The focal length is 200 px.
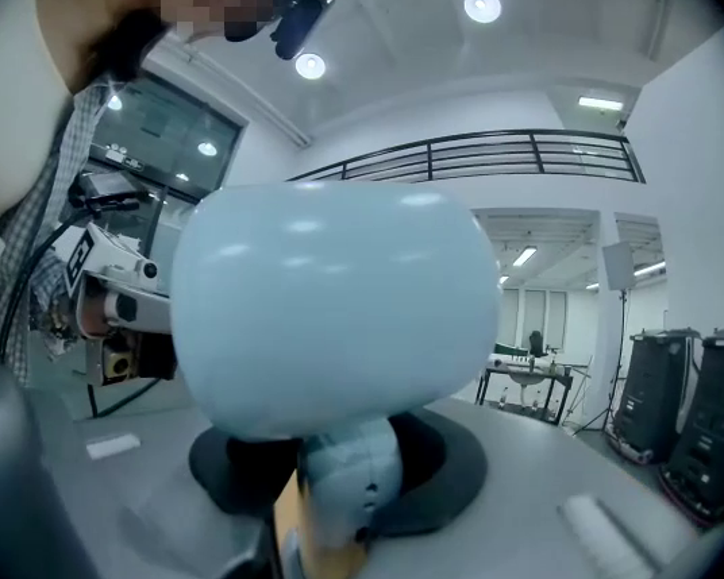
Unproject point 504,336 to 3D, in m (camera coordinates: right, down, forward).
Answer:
(3.768, 1.246, 4.792)

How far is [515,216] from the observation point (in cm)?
233.2

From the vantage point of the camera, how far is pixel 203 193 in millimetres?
2645

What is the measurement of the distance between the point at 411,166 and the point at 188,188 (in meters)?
3.476

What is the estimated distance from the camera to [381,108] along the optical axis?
2.862 meters

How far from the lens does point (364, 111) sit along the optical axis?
295.8cm

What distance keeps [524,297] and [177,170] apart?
7893 millimetres

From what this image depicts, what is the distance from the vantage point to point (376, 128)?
2940 millimetres

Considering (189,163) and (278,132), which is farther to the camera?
(278,132)

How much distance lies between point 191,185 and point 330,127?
9.203ft

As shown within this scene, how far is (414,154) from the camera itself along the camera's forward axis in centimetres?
253.4

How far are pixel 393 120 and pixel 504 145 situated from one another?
70.69 inches

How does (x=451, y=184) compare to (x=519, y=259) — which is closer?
(x=451, y=184)

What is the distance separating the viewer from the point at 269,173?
3346 millimetres

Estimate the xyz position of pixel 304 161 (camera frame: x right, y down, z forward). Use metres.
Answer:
(-1.147, -2.648, 3.666)

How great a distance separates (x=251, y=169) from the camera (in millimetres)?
3026

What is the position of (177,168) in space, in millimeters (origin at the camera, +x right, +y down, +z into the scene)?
(-2889, -1943, 2192)

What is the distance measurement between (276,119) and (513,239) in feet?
15.785

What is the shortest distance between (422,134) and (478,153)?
35.84 inches

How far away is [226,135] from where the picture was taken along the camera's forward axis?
2.746 metres
